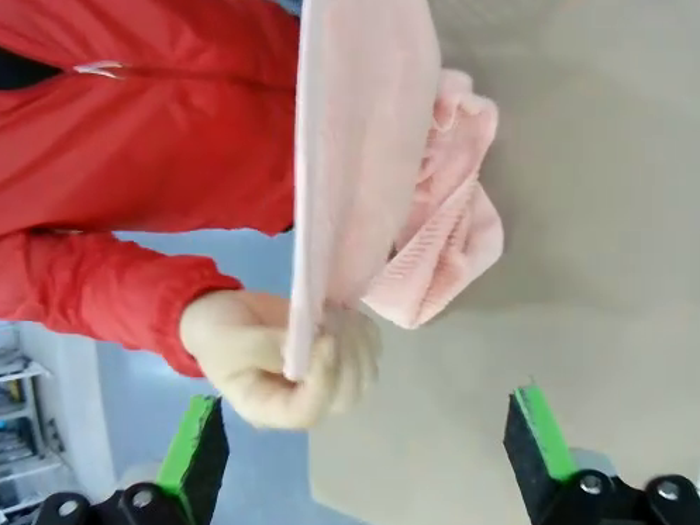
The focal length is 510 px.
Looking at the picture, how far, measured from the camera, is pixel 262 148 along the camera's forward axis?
72.1 cm

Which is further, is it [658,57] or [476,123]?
[476,123]

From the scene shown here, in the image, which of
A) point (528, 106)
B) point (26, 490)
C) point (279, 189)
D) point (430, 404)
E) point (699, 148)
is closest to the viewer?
point (699, 148)

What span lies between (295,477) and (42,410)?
11.584 feet

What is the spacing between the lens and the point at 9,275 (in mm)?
478

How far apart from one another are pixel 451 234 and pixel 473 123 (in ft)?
0.472

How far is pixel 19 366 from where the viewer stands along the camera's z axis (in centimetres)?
409.6

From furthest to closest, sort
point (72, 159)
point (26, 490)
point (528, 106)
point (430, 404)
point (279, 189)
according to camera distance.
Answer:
1. point (26, 490)
2. point (279, 189)
3. point (430, 404)
4. point (528, 106)
5. point (72, 159)

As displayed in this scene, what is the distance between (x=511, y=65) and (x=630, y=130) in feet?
0.550

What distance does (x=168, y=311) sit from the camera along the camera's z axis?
392 millimetres

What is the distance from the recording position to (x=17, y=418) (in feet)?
14.010

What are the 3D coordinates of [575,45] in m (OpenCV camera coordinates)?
(0.264, -0.257, 0.525)

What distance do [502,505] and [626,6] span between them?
661 millimetres

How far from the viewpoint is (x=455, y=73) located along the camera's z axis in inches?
23.12

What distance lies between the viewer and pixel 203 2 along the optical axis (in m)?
0.620

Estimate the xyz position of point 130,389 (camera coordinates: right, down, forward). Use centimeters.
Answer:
(-139.6, 80.0, 297.0)

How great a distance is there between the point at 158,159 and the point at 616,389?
616mm

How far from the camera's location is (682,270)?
47.5cm

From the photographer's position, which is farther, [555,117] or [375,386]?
[375,386]

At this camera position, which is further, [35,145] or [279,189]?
[279,189]

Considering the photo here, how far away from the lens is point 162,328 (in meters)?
0.394

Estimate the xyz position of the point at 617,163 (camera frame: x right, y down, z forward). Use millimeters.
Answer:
(299, -111, 512)

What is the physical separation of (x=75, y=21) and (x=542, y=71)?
562mm
